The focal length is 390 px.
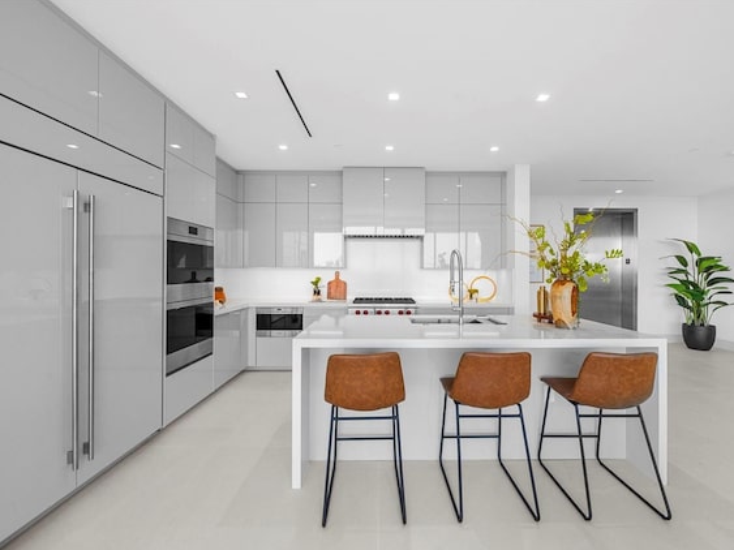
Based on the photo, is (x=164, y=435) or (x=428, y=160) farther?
(x=428, y=160)

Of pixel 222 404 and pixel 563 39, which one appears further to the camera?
pixel 222 404

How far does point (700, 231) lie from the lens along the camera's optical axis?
20.6 ft

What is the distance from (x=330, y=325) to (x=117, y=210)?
4.82 feet

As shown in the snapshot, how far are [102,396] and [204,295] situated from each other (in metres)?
1.43

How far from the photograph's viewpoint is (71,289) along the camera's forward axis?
80.8 inches

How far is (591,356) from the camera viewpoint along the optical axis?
1.95m

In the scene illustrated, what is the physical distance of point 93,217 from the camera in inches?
86.2

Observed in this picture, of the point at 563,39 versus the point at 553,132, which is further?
the point at 553,132

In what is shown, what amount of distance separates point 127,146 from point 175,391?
72.3 inches

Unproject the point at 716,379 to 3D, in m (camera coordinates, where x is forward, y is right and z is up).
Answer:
(4.24, 4.00, -1.20)

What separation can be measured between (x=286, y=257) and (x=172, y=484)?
122 inches

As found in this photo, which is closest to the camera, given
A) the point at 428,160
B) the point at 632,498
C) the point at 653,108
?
the point at 632,498

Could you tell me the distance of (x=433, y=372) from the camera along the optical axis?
98.8 inches

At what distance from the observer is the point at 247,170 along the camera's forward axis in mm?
5004

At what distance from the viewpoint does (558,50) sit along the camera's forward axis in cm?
221

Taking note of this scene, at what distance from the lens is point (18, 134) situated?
1.79m

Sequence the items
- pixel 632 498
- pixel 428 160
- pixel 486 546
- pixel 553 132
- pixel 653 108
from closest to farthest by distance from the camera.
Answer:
pixel 486 546 → pixel 632 498 → pixel 653 108 → pixel 553 132 → pixel 428 160

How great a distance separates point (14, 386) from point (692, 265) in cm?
825

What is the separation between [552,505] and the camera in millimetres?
2029

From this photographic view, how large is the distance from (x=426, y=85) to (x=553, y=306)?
175 cm

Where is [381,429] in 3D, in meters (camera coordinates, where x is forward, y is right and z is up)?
(2.53, 0.10, -1.01)

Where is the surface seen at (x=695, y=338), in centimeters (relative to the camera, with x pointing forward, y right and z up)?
(573, 507, -97)
